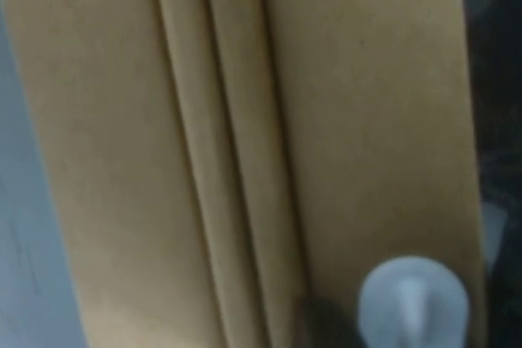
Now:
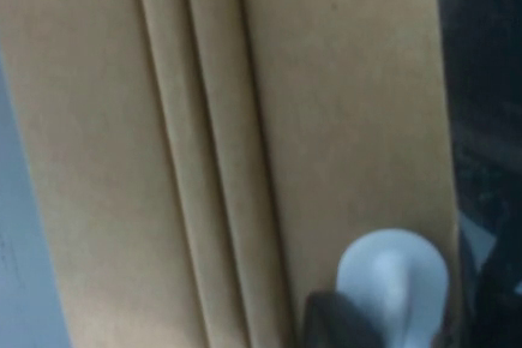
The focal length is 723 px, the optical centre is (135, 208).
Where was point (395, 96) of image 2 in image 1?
[424, 138]
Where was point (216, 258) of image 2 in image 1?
[244, 294]
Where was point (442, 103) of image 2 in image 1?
[471, 145]
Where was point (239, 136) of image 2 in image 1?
[267, 175]
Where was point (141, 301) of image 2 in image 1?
[168, 335]
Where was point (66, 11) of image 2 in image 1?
[93, 53]
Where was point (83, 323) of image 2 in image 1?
out of view
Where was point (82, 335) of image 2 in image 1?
out of view
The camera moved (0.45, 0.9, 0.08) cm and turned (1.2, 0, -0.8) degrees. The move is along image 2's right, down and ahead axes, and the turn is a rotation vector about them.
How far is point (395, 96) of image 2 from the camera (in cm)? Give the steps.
In image 1: (424, 138)
Lens distortion: small
Corrected for the turn = (424, 138) rotated by (-1.2, 0, 0.8) degrees = (424, 157)
Parallax in y = 157 - 96 = 61 px
Pixels from centre = 157 - 208 = -51 px
Depth = (focal length * move down - pixels from centre * move ahead) / parallax = (723 * 0.9 - (-51) * 0.08) / 61 = (650.7 - (-4.08)) / 61 = 654.78 / 61 = 10.7 cm
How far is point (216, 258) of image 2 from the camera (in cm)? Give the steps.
In image 1: (244, 294)
Lens distortion: small
Corrected for the turn = (244, 294) rotated by (-1.2, 0, 0.8) degrees = (243, 311)
Parallax in y = 311 - 258 = 53 px
Pixels from centre = 311 - 208 = 103 px
Depth = (focal length * move down - pixels from centre * move ahead) / parallax = (723 * 0.9 - 103 * 0.08) / 53 = (650.7 - 8.24) / 53 = 642.46 / 53 = 12.1 cm
